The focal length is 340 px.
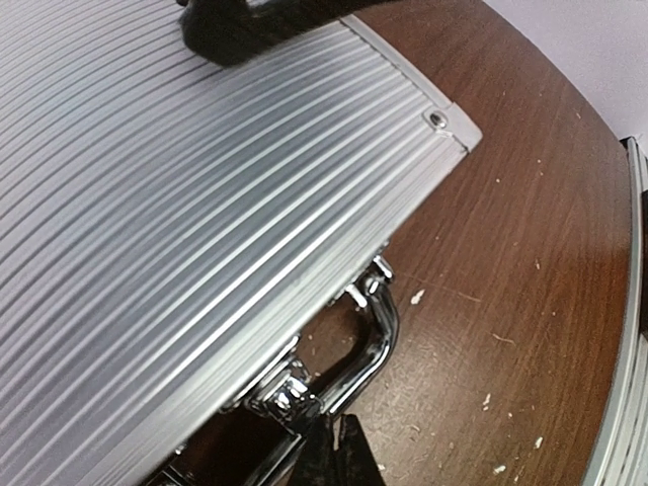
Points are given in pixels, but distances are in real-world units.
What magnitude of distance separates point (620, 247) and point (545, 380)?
6.88 inches

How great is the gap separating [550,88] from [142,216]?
37.5cm

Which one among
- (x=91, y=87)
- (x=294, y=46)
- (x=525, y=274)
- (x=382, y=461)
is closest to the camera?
(x=91, y=87)

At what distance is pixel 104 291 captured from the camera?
0.056 metres

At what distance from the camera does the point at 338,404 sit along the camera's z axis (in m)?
0.117

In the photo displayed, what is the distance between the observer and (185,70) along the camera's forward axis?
0.075 meters

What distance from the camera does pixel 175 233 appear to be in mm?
64

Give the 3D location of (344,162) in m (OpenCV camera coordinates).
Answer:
(0.003, -0.022, 0.082)

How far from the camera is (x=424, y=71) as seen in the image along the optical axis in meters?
0.205

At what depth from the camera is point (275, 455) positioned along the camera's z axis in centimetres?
11.0

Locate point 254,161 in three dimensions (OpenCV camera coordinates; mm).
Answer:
(-18, -21, 75)

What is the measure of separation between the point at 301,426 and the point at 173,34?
0.134 metres

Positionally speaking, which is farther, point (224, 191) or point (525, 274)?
point (525, 274)

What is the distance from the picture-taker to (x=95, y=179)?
60 mm

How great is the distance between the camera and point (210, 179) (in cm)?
7.0

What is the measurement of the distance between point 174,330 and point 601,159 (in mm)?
393

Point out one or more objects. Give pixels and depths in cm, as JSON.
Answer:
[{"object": "chrome handle", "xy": [377, 335], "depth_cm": 12.7}]

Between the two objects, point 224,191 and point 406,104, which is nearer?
point 224,191
